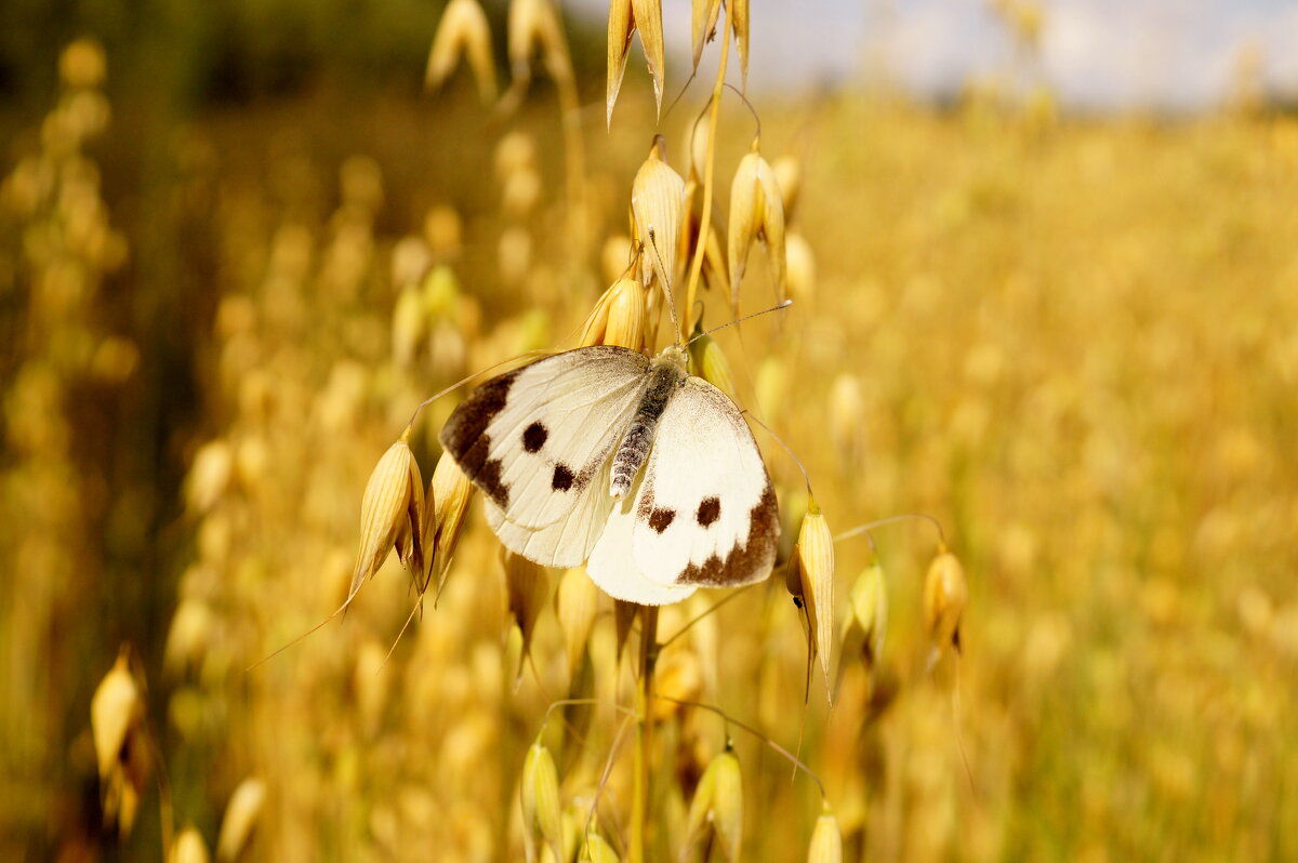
What size is the white butterfly near column 599, row 480 along its longest edge? Give it in metres.
0.05 m.
Could you tell me how long the yellow seed husk near column 817, row 579 is in the real world?
A: 0.06 m
B: 0.03 m
B
Work out how far the yellow seed husk near column 817, row 579 is from the camera's viewpoint.
A: 0.17 m
B: 0.08 m
C: 0.36 m
D: 0.78 m
A
